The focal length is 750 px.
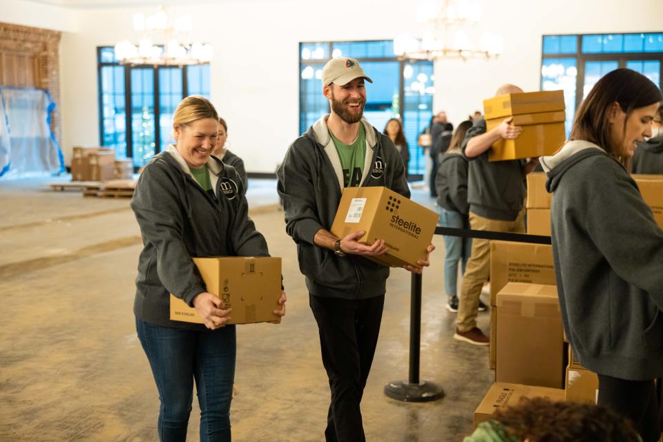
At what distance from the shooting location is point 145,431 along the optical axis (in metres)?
3.33

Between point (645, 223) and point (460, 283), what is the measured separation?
15.7 ft

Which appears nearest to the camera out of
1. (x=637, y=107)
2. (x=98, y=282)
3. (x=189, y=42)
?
(x=637, y=107)

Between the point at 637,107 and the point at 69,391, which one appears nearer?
the point at 637,107

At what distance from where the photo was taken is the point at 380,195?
2398 millimetres

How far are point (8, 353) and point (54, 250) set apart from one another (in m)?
3.75

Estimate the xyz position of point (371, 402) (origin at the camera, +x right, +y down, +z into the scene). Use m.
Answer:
(0.20, 0.89, 3.69)

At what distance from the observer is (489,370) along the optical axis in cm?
419

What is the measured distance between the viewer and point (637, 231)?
1759mm

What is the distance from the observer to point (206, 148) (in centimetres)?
227

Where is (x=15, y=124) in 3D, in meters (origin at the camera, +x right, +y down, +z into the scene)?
(-7.60, -2.32, 18.00)

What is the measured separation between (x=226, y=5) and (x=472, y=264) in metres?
14.1

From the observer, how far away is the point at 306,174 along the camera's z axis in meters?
2.59

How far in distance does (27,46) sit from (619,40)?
1351 centimetres

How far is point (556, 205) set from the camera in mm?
1915

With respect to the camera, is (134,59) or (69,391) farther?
(134,59)

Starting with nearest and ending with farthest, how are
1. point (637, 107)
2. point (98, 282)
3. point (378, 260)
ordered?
1. point (637, 107)
2. point (378, 260)
3. point (98, 282)

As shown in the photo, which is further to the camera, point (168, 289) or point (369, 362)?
point (369, 362)

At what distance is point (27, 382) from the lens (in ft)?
13.0

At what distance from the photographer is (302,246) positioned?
104 inches

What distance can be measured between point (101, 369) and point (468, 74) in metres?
12.5

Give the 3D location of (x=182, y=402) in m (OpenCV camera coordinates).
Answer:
(-0.45, 0.55, 2.28)

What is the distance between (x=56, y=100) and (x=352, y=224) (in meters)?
18.4
